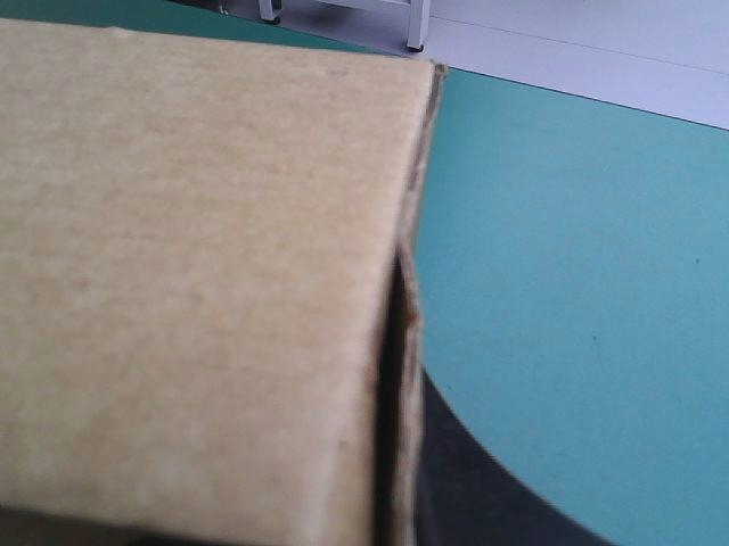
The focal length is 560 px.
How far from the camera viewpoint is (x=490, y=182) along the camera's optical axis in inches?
14.63

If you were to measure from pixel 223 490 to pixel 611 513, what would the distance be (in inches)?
9.01

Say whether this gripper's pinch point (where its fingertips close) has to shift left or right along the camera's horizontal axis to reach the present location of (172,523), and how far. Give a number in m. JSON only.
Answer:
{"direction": "left", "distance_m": 0.021}

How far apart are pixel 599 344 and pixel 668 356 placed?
3.3 centimetres

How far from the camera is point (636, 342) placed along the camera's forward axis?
0.958 feet

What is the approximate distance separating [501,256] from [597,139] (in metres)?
0.140

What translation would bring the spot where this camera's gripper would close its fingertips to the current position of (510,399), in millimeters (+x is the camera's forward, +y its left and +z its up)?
(148, -69, -41)

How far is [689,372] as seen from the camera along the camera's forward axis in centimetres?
28.0

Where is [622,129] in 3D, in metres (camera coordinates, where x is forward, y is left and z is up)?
(0.413, -0.189, 0.086)

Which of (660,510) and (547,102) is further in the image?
(547,102)

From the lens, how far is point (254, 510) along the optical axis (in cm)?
6.0

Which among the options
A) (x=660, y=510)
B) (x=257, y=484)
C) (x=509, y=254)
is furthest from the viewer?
(x=509, y=254)

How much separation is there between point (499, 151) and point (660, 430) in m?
0.205

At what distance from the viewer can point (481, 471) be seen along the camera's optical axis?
7.6 cm

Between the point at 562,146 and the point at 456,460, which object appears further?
the point at 562,146

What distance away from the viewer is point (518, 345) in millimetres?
291

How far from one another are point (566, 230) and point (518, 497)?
297 mm

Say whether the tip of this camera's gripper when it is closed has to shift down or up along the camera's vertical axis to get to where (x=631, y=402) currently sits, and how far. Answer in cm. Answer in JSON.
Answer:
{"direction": "down", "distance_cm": 4.2}

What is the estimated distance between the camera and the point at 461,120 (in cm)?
41.6

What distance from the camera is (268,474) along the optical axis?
6.3 centimetres

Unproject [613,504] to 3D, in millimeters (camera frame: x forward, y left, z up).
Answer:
(240, -106, -109)

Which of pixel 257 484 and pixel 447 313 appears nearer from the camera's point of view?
pixel 257 484

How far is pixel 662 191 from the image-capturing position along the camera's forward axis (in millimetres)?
369

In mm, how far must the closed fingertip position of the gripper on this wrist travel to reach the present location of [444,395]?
158

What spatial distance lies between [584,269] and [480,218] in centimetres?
6.7

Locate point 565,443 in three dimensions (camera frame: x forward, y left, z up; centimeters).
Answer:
(25.8, -9.2, -8.9)

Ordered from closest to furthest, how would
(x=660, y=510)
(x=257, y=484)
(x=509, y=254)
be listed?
(x=257, y=484), (x=660, y=510), (x=509, y=254)
